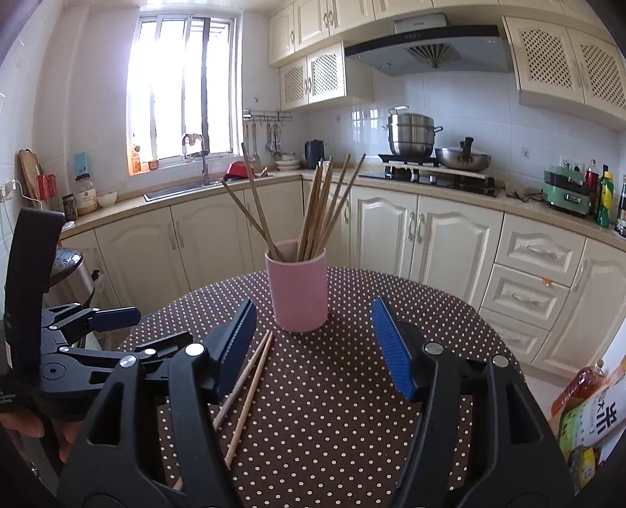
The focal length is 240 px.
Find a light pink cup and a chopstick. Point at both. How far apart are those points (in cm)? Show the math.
Light pink cup: at (298, 286), depth ≈ 28.9 cm
Chopstick: at (268, 344), depth ≈ 28.8 cm
Gap across the image ≈ 8.9 cm
Depth gap = 28.9 - 28.8 = 0.1 cm
Straight-line distance = sqrt(gap across the image^2 + depth gap^2) = sqrt(8.9^2 + 0.1^2) = 8.9 cm
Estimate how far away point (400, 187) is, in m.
1.05
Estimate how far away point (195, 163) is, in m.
1.54
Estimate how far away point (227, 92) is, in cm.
163.7
